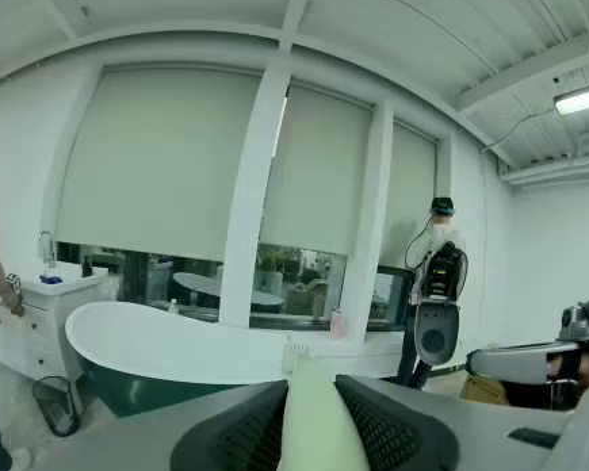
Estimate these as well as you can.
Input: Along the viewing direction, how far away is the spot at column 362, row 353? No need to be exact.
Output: 1.4 m
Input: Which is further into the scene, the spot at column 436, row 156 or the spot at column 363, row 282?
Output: the spot at column 436, row 156
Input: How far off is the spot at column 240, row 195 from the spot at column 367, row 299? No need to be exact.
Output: 1.2 m
